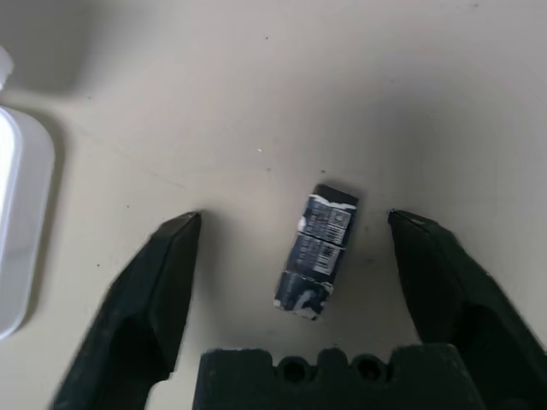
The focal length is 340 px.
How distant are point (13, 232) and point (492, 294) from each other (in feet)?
0.48

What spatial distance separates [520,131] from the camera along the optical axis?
0.378 feet

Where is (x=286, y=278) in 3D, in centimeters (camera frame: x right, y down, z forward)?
(0.6, 2.3, 10.6)

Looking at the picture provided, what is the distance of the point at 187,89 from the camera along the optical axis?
0.12 m

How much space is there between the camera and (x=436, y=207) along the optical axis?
0.12 meters

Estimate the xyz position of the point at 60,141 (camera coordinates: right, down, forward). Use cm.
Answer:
(-7.7, -2.3, 12.4)

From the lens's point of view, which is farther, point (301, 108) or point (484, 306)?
point (301, 108)

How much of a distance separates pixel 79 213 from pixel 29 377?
0.211 ft

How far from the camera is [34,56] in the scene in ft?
0.41

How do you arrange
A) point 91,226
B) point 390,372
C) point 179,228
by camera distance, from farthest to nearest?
point 91,226 → point 179,228 → point 390,372

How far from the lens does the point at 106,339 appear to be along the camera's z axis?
0.07 meters

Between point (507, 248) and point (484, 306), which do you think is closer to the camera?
point (484, 306)

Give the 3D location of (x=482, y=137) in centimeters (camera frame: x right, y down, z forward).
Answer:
(7.5, -2.3, 11.6)

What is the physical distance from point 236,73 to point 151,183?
0.166 ft

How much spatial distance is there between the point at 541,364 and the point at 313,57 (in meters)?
0.11

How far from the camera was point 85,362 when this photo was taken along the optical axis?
6.5cm

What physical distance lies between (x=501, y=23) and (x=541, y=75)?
0.02 meters

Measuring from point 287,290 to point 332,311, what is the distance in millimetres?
24

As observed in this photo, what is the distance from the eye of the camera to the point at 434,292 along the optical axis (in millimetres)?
89

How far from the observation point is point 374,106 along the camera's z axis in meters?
0.12

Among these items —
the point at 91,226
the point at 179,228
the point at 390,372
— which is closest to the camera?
the point at 390,372

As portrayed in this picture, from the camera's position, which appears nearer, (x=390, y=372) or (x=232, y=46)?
(x=390, y=372)

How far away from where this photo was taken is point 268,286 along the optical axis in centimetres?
12.0
